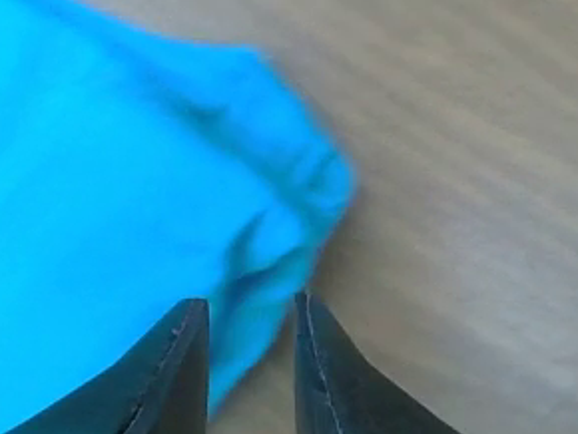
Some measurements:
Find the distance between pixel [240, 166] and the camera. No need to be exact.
0.22 meters

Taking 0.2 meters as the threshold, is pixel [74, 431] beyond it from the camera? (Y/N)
N

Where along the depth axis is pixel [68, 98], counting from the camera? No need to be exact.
0.23 meters

